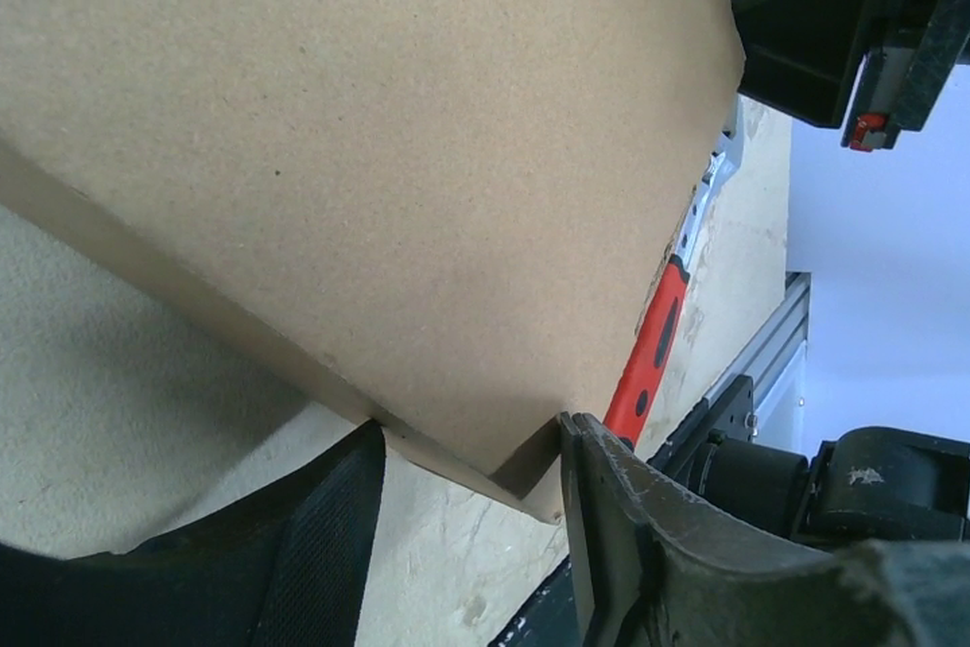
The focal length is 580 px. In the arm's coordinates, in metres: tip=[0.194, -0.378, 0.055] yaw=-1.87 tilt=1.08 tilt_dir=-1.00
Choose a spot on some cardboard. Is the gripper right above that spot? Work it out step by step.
Cardboard: pixel (385, 178)
Where the gripper would land: (480, 423)
Error right in the image ≈ -0.043 m
Error up in the image ≈ 0.055 m
Image right, in the arm's axes = (cos(yaw), sin(yaw)) = (cos(-1.87), sin(-1.87)) = (-0.295, -0.956)
Image up, in the arm's axes = (-sin(yaw), cos(yaw)) = (0.956, -0.295)
Move = error right · image right + error up · image up = -0.043 · (-0.295, -0.956) + 0.055 · (0.956, -0.295) = (0.065, 0.025) m
Goal = tip + move = (0.194, -0.378) + (0.065, 0.025) = (0.259, -0.353) m
Length of the move = √(0.065² + 0.025²) = 0.070 m
Lined up (within 0.02 m)? 0.070 ≥ 0.02, so no
